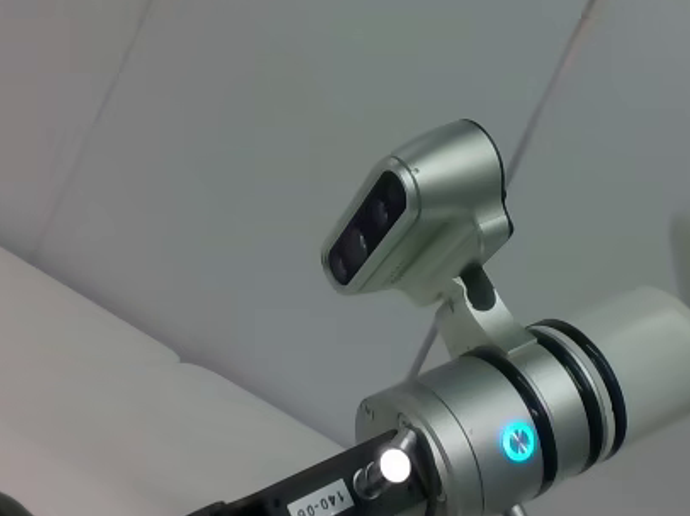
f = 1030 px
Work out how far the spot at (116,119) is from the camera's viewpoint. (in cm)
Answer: The depth is 98.6 cm.
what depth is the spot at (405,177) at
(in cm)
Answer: Around 42.6 cm.
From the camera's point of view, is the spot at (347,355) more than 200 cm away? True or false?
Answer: False.
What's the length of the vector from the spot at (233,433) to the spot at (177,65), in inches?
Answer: It's about 14.8 in.
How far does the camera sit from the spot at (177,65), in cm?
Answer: Looks like 96.6 cm.
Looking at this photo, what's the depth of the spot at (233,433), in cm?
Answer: The camera is 77.0 cm from the spot at (233,433).
